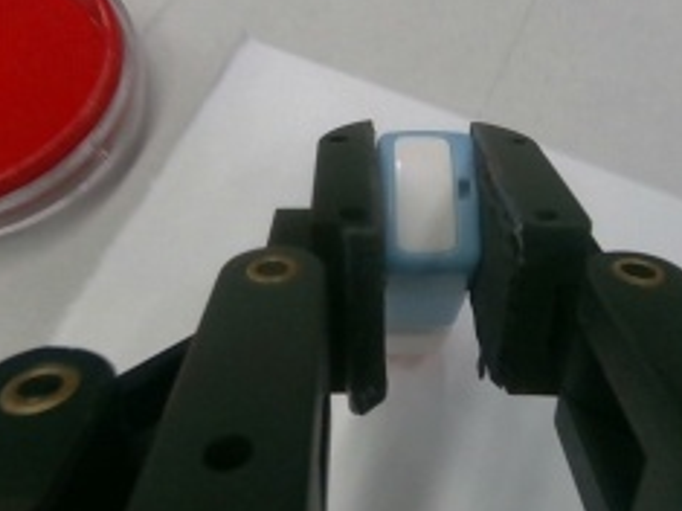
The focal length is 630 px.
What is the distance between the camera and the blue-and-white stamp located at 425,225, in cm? It's roughly 10.1 cm from the lens.
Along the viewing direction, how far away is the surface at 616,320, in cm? It's about 6.9 cm away.
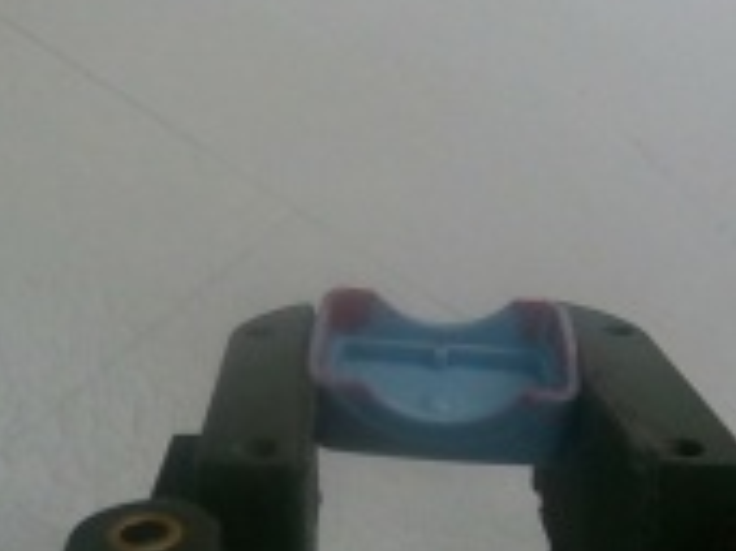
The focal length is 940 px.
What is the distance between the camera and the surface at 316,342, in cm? It's roughly 8.3 cm from the lens.
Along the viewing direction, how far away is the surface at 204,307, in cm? It's about 17.4 cm away.
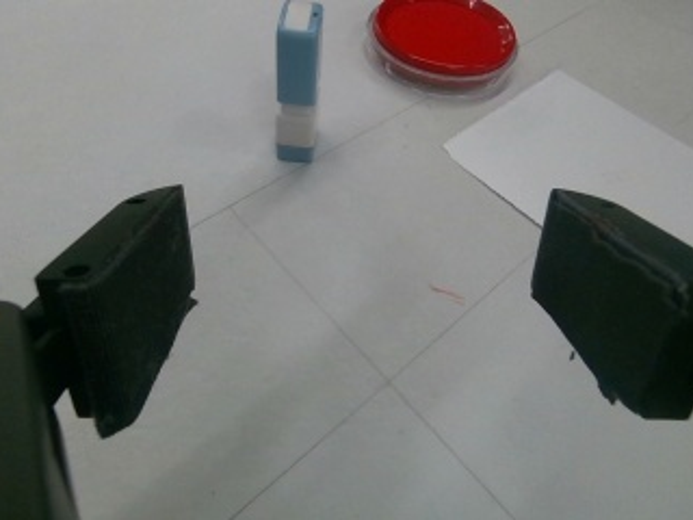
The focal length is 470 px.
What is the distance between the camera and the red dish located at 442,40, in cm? It's roughly 24.5 cm from the lens.
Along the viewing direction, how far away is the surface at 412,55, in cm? It's about 22.9 cm away.
